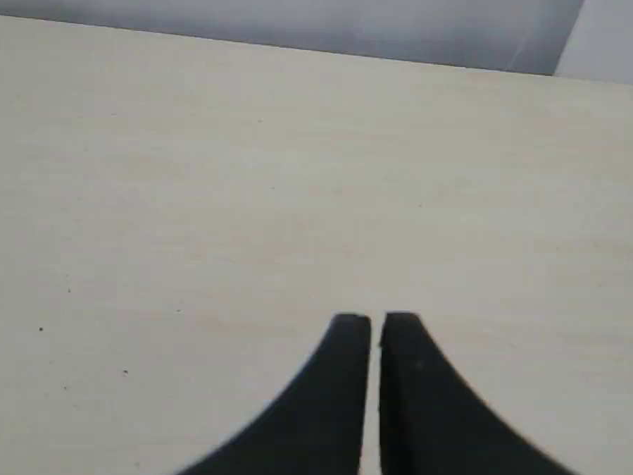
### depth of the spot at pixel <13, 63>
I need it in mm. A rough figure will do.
560

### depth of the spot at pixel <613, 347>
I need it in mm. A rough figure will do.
355

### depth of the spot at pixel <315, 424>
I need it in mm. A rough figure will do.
77

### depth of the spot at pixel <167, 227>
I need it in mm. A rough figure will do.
404

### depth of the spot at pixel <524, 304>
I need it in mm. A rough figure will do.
376

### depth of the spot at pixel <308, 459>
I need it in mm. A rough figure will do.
69

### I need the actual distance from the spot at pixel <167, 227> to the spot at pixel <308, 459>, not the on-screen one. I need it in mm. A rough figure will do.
349

